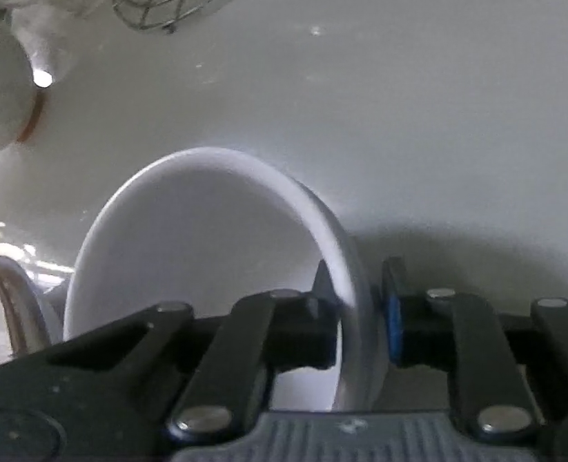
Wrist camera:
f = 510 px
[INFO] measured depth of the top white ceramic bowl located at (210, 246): 17.5 centimeters
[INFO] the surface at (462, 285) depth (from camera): 16.7 centimeters
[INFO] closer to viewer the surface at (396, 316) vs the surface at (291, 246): The surface at (396, 316)
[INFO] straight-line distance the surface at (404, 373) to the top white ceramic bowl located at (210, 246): 7.8 centimeters
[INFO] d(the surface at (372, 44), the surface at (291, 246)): 9.8 centimeters
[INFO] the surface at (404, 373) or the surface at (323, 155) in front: The surface at (404, 373)
